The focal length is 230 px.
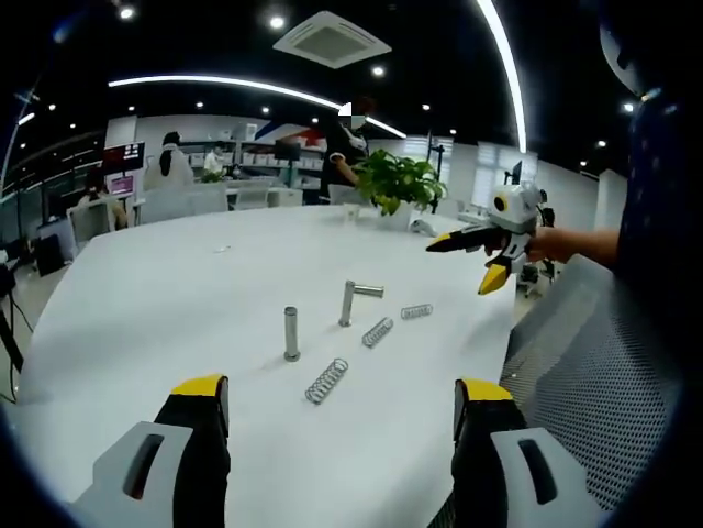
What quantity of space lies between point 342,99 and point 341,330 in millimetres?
4887

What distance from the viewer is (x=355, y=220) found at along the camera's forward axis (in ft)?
3.41

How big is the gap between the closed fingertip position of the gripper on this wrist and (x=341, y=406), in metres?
0.08

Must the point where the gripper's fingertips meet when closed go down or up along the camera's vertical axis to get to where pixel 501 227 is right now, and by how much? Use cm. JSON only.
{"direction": "up", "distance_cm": 12.9}

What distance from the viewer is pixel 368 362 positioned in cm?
23.3

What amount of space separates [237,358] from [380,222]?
0.86 m

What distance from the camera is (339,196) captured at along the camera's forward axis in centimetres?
156.2

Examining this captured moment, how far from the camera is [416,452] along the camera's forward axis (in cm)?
13.4

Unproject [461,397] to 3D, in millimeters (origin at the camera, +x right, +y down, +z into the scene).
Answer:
(52, 57, 86)

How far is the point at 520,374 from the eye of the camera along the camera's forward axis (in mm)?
212

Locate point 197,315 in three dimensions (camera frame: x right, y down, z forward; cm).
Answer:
(-20.3, 5.7, 25.9)

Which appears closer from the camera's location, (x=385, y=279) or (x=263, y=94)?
(x=385, y=279)

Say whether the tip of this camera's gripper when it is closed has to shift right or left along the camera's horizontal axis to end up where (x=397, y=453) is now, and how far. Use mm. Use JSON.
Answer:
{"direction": "right", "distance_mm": 33}

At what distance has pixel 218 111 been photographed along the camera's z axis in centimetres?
336.1

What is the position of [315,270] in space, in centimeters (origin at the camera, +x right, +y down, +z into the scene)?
(-6.6, -0.4, 45.5)

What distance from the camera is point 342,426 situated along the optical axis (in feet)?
0.51

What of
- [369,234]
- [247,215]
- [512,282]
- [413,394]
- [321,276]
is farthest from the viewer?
[247,215]

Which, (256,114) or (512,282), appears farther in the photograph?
(256,114)

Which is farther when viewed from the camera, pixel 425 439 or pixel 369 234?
pixel 369 234

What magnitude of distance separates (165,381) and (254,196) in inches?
124.34

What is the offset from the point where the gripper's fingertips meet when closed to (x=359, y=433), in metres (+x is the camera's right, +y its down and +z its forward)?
(0.005, 0.068, 0.035)

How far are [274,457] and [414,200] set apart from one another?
3.021 ft

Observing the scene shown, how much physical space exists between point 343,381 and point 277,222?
2.525 ft

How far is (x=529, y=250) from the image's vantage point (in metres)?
0.29

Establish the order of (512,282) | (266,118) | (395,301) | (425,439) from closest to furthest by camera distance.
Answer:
1. (425,439)
2. (395,301)
3. (512,282)
4. (266,118)

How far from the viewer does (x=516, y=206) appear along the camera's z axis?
0.834 feet

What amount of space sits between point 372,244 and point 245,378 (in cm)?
55.6
